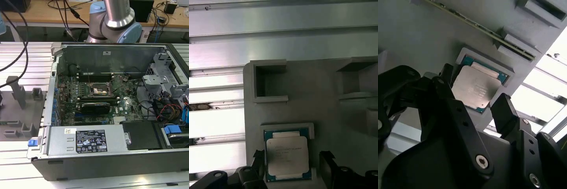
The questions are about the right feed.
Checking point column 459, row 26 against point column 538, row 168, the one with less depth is point column 538, row 168.
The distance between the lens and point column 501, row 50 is 0.13 meters.
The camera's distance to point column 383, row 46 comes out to 0.15 meters.
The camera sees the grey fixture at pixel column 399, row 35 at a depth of 0.15 meters.
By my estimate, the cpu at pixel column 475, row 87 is 0.16 meters from the camera.
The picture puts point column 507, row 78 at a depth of 0.16 meters.
